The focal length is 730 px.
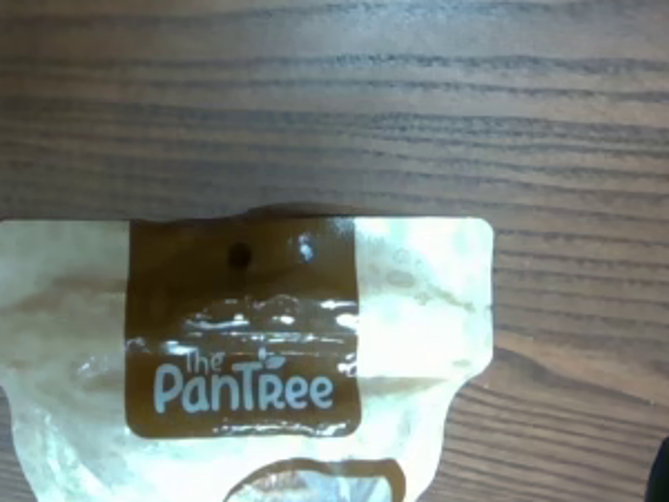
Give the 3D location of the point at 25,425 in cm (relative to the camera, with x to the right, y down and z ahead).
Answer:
(-9.8, 5.5, 22.1)

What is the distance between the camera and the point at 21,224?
214mm

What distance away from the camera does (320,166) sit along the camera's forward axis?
0.721 feet

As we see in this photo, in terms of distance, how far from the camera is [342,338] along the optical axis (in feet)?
0.72

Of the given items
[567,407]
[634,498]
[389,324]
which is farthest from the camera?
[567,407]

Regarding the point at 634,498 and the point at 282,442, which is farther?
the point at 282,442

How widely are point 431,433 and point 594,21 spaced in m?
0.14

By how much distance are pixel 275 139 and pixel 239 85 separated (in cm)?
1.9

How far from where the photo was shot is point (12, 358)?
0.21 meters

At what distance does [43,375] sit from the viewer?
21.0 centimetres

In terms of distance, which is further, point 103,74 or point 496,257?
point 496,257

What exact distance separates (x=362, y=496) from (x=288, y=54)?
140 mm

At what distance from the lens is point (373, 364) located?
221mm

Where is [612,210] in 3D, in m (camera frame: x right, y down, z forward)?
(0.085, -0.013, 0.236)

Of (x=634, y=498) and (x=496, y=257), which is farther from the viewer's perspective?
(x=496, y=257)

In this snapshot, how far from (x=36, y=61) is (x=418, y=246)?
12.6 centimetres

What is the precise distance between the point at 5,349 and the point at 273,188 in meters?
0.10

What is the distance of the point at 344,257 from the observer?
220 millimetres

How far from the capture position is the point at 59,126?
20.6 centimetres

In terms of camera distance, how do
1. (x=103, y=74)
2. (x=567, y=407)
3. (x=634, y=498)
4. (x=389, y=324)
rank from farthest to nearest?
(x=567, y=407)
(x=389, y=324)
(x=103, y=74)
(x=634, y=498)

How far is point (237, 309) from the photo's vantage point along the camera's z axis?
21.3 cm

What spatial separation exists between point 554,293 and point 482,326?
0.03 m

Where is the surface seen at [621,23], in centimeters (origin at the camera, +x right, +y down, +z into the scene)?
(8.2, -6.6, 21.6)
